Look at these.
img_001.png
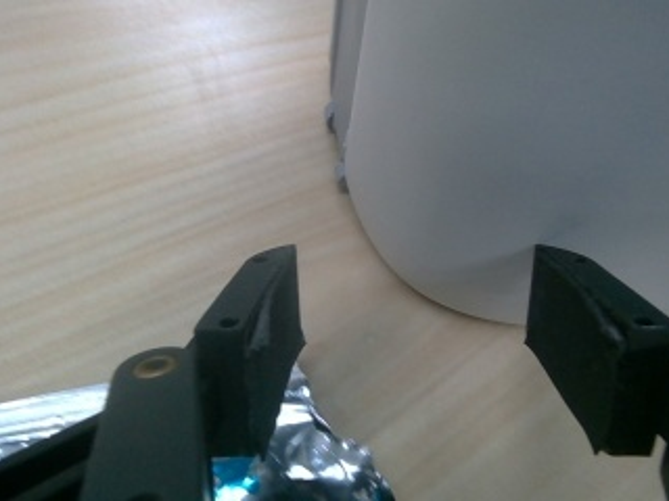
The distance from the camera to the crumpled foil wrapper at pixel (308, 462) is 4.4 inches.
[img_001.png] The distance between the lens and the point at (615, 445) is 2.8 inches.
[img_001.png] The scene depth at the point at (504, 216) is 3.6 inches.
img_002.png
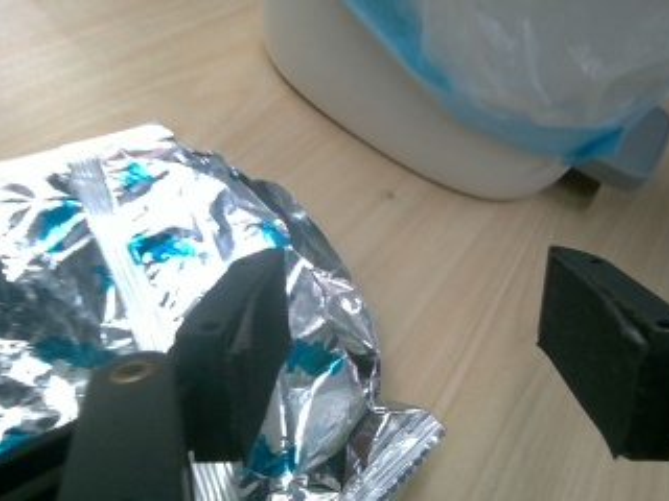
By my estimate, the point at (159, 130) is 7.6 inches from the camera.
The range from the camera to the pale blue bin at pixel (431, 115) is 7.2 inches.
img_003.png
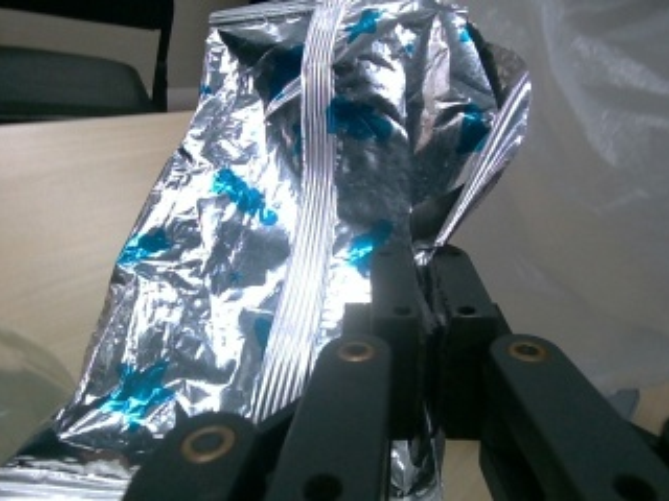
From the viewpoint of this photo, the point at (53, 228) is 13.5 inches away.
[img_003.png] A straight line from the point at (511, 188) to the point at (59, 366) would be 9.7 inches long.
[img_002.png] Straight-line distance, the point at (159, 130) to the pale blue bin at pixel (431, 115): 4.4 inches.
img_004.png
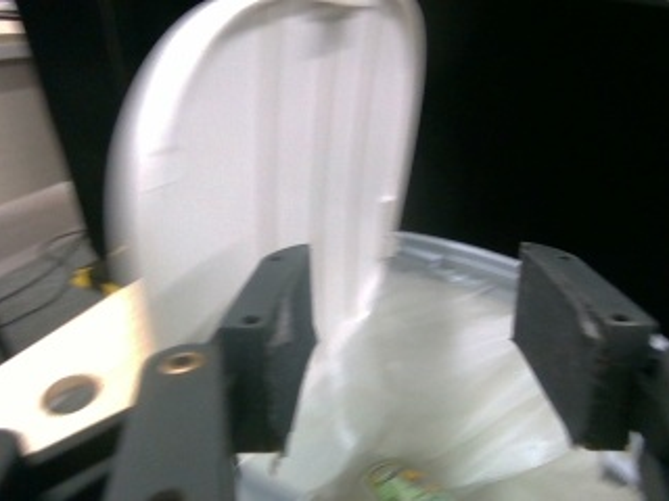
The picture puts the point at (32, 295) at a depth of 63.2 inches.
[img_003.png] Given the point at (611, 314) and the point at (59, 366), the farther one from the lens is the point at (59, 366).
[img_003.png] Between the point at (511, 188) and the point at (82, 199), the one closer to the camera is the point at (511, 188).
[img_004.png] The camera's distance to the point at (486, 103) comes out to 39.2 inches.
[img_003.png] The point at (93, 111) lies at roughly 41.7 inches from the camera.
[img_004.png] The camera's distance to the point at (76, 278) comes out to 67.0 inches.
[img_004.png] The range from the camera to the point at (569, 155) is 37.3 inches.
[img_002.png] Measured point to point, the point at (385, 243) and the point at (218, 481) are 4.2 inches apart.
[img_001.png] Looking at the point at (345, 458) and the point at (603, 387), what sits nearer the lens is the point at (603, 387).
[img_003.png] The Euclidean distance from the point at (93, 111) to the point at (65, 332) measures 37.3 inches.
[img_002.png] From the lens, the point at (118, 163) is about 7.1 inches away.
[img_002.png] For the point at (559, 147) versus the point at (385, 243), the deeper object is the point at (385, 243).
